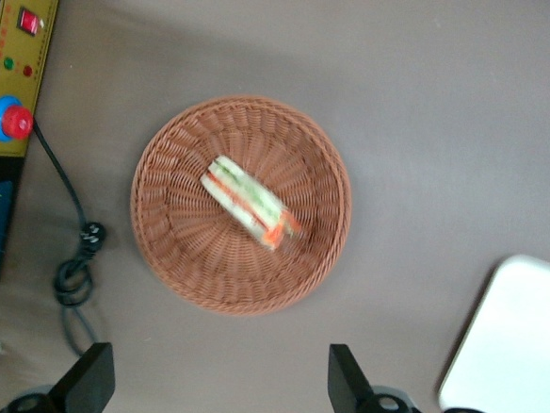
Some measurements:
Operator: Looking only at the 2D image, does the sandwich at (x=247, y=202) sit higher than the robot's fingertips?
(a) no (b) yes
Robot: (b)
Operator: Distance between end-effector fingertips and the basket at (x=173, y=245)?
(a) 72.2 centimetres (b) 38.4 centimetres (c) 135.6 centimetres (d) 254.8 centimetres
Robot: (b)
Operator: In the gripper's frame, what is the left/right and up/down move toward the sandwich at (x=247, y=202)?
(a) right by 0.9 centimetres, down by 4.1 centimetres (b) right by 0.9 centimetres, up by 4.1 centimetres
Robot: (b)
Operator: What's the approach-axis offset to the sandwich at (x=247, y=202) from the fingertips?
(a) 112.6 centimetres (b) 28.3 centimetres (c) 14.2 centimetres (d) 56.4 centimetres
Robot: (b)
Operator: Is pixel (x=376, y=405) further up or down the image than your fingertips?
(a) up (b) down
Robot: (b)
